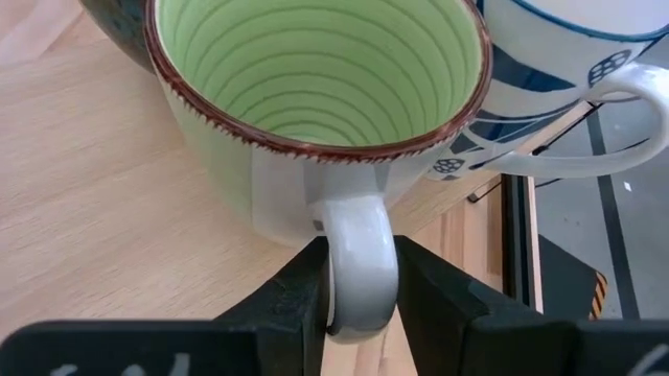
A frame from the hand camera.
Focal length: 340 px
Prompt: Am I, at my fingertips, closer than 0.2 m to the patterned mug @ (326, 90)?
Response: yes

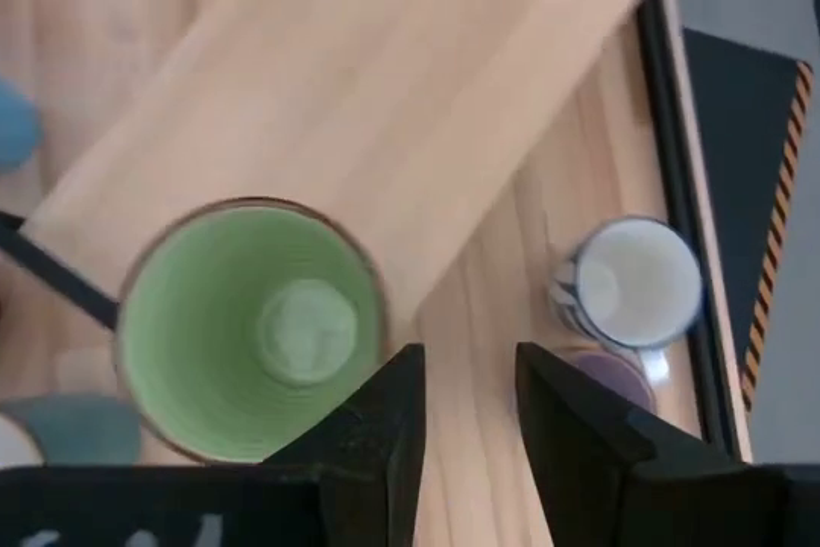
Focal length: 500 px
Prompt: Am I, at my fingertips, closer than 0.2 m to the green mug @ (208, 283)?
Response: yes

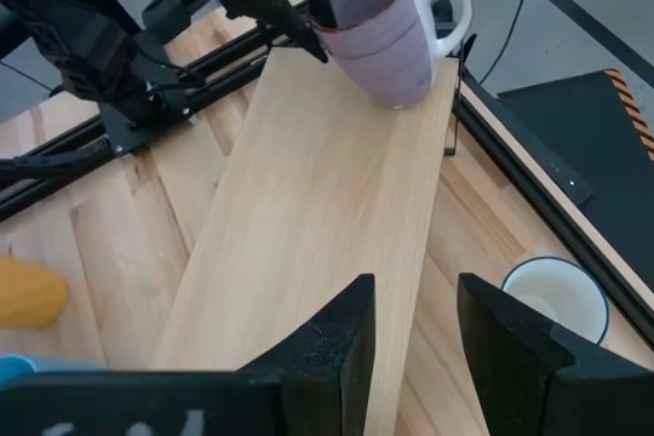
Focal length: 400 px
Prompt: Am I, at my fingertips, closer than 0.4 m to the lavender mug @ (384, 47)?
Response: yes

